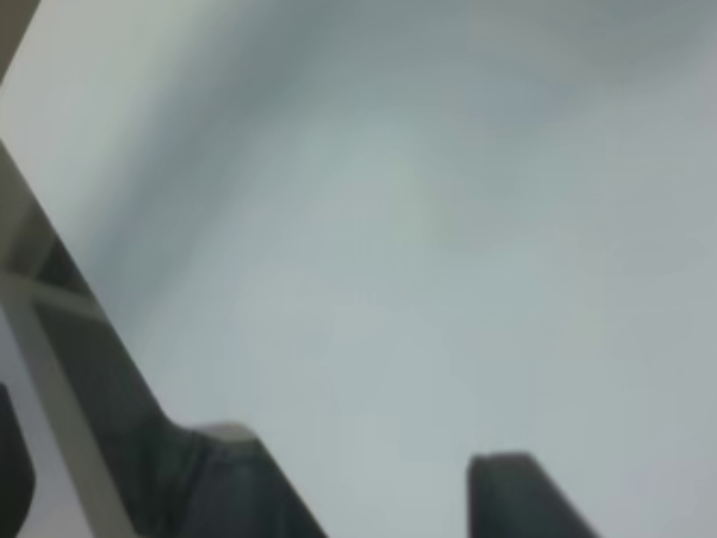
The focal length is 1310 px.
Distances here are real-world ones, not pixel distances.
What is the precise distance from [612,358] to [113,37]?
15.38 inches

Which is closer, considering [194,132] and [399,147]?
[399,147]

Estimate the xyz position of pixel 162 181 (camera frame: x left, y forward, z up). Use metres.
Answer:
(0.080, 0.530, 0.035)

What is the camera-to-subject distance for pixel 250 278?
0.449 m

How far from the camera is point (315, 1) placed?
1.533ft

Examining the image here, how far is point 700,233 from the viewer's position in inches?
11.35

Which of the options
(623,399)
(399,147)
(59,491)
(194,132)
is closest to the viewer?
(623,399)

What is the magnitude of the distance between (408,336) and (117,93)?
281 mm

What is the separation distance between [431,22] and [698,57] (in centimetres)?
11.6

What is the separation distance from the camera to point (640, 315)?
0.973 ft

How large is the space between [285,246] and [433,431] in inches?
4.43

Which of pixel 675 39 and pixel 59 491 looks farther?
pixel 59 491

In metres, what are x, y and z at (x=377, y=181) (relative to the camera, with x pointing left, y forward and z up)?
(-0.006, 0.400, 0.027)

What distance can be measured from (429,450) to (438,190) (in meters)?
0.075

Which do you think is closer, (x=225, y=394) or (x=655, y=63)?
(x=655, y=63)

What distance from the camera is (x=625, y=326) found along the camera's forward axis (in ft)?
0.982

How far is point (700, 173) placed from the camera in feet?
0.962

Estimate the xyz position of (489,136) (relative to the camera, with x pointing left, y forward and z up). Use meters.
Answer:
(-0.036, 0.360, 0.037)

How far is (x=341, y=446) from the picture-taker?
14.89 inches

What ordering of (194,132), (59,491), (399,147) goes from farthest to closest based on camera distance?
(59,491) > (194,132) > (399,147)

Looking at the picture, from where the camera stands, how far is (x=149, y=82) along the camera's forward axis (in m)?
0.571

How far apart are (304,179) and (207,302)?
0.063 m

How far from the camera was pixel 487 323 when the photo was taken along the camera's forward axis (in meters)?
0.339
